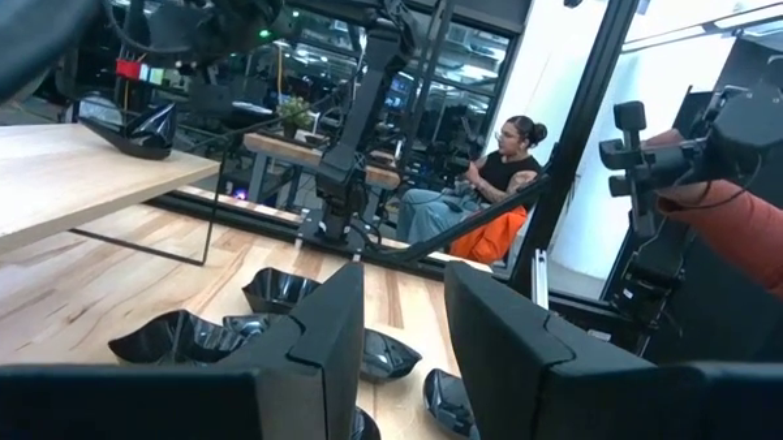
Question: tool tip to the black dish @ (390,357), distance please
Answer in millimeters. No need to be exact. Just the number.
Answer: 368

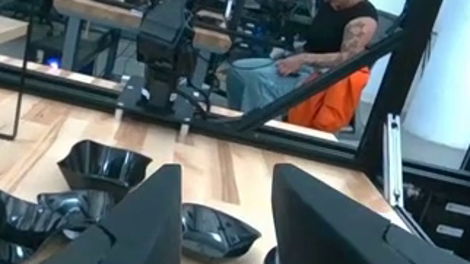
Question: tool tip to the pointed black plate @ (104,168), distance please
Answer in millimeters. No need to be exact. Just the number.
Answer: 421

